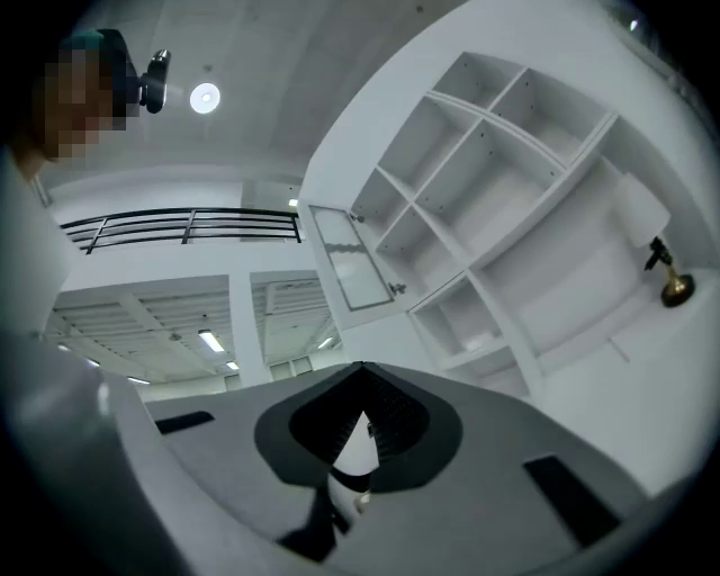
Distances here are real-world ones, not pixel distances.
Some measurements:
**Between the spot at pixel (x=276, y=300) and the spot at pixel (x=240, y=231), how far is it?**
1175 millimeters

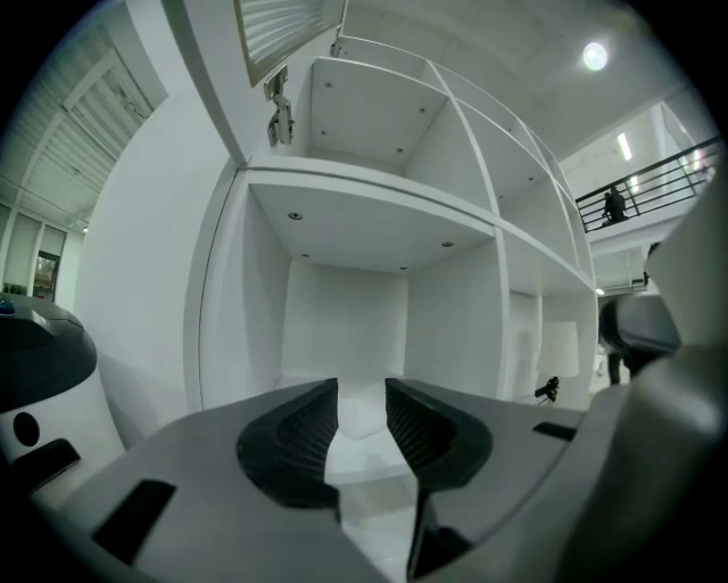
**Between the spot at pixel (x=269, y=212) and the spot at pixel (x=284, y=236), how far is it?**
59 millimeters

